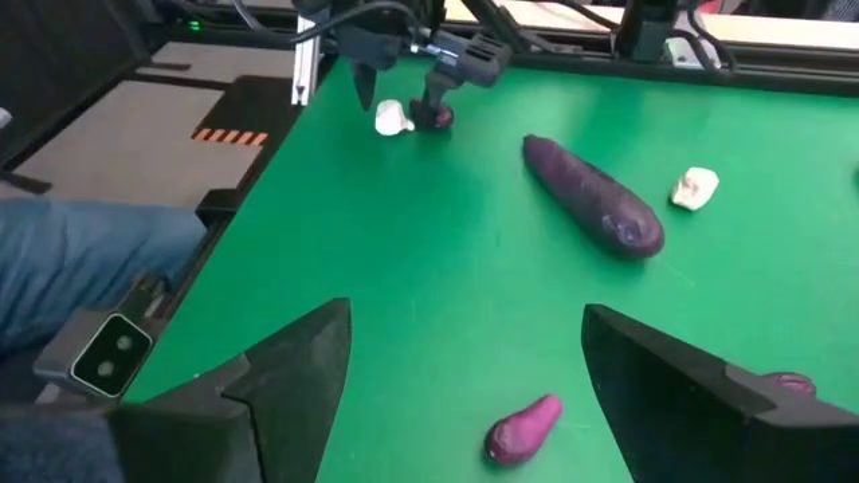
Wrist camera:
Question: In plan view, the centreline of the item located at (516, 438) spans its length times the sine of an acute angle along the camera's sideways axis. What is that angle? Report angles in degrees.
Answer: 63

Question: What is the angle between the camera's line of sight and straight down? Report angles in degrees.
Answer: 39

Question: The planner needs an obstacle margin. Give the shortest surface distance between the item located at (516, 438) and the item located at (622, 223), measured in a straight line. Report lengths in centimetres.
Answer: 12.4

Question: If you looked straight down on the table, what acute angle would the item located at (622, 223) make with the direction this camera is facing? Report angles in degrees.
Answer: 28

